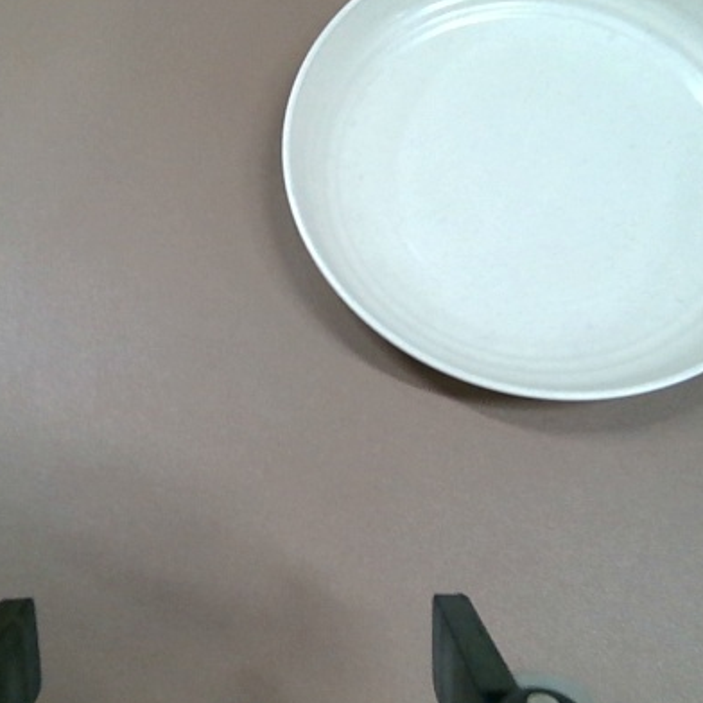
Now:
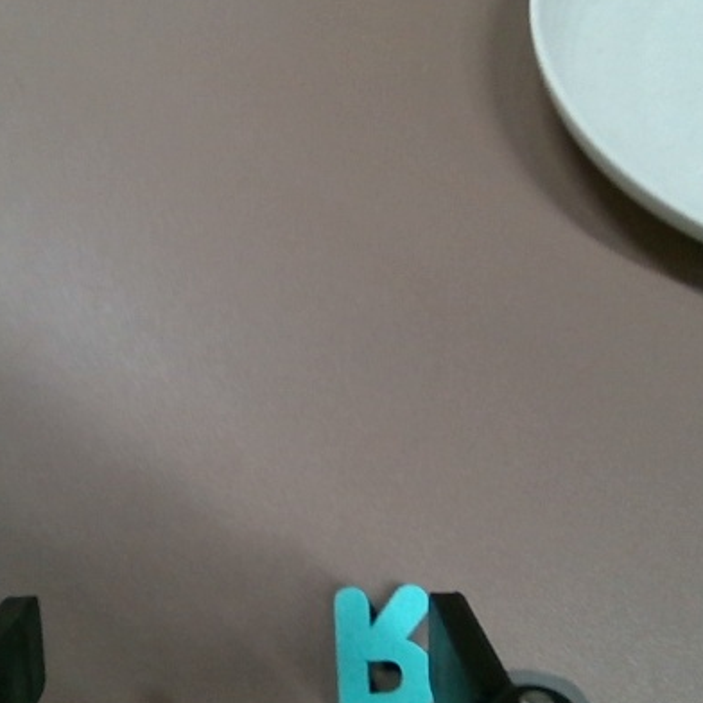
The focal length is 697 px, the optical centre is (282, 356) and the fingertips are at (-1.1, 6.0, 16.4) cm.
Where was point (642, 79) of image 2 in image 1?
[400, 201]
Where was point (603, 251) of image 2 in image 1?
[376, 372]
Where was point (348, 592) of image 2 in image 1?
out of view
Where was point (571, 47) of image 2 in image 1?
[335, 178]
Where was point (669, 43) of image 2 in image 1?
[421, 160]
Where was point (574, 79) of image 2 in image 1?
[341, 212]
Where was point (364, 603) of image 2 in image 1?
out of view
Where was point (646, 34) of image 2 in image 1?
[400, 153]
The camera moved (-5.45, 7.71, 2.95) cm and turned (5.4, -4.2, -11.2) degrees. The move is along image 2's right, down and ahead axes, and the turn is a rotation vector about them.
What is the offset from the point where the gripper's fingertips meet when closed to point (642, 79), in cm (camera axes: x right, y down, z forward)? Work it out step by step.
In image 1: (400, 201)
Lens distortion: small
Without the rotation = (400, 201) rotated by (-5.4, 4.2, 11.2) degrees = (473, 297)
Parallax in y = 297 - 79 = 218 px
Pixels from centre = 297 - 356 = -59 px
Depth = (focal length * move down - pixels from centre * move ahead) / parallax = (697 * 7.71 - (-59) * 2.95) / 218 = (5373.87 - (-174.05)) / 218 = 5547.92 / 218 = 25.4 cm
Right of the camera: about 13.3 cm
Down from the camera: about -10.2 cm
From the fingertips = (right, down, depth) - fingertips = (13.3, -10.2, 25.4) - (-1.1, 6.0, 16.4) = (14.4, -16.2, 9.0) cm
Is that point where the fingertips would close? no
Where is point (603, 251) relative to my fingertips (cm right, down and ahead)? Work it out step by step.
In image 1: (376, 372)
Lens distortion: small
Without the rotation = (376, 372) rotated by (-5.4, 4.2, 11.2) degrees = (418, 462)
Parallax in y = 462 - 251 = 211 px
Pixels from centre = 462 - 356 = 106 px
Depth = (focal length * move down - pixels from centre * move ahead) / parallax = (697 * 7.71 - 106 * 2.95) / 211 = (5373.87 - 312.7) / 211 = 5061.17 / 211 = 24.0 cm
Right of the camera = (x - centre x) * depth / focal length = (603 - 282) * 24.0 / 697 = 11.1 cm
Down from the camera = (y - centre y) * depth / focal length = (251 - 356) * 24.0 / 697 = -3.6 cm
From the fingertips = (right, down, depth) - fingertips = (11.1, -3.6, 24.0) - (-1.1, 6.0, 16.4) = (12.2, -9.6, 7.6) cm
Is that point where the fingertips would close? no
